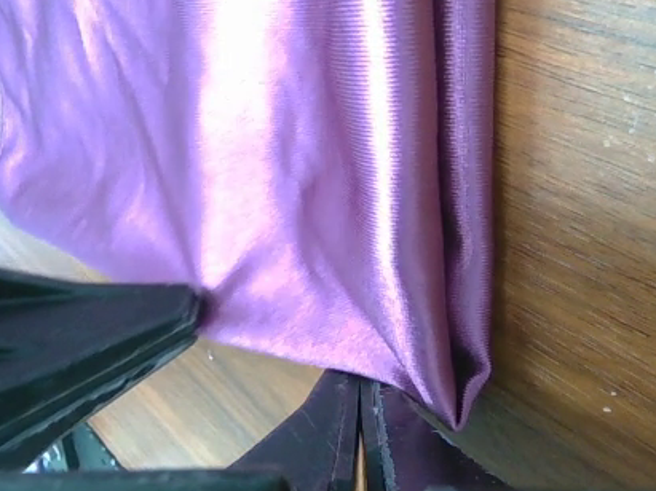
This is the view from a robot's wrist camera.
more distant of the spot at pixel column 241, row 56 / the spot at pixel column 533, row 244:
the spot at pixel column 241, row 56
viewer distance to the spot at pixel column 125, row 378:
14.9 cm
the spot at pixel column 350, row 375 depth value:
12.8 cm
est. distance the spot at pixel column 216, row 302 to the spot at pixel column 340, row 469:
9.1 cm
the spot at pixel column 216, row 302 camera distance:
16.4 cm
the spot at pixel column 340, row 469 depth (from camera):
8.0 cm
